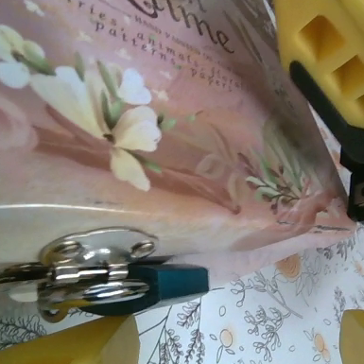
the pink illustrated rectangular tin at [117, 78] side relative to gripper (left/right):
left
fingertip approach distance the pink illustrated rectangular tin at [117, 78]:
1 centimetre
